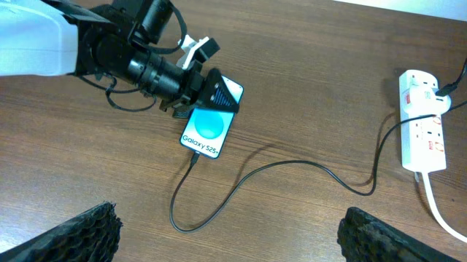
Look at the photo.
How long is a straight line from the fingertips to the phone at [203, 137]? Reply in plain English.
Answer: The phone at [203, 137] lies roughly 12.8 inches from the fingertips.
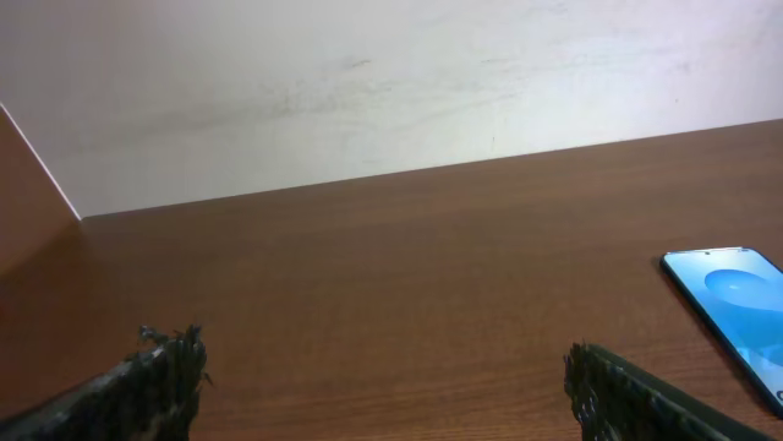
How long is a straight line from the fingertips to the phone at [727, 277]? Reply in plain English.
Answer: The phone at [727, 277] lies roughly 14.0 inches from the fingertips.
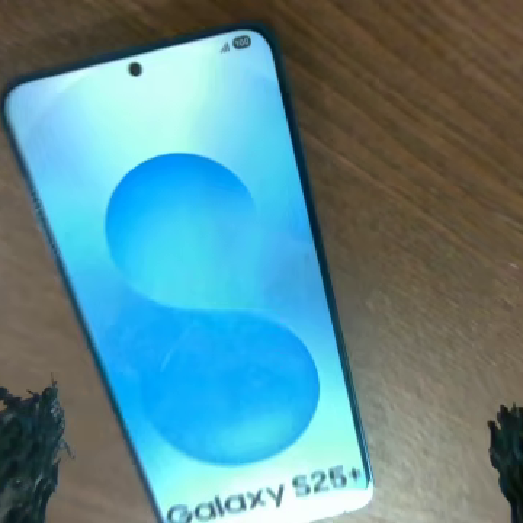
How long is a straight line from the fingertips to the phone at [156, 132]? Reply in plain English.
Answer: The phone at [156, 132] lies roughly 3.5 inches from the fingertips.
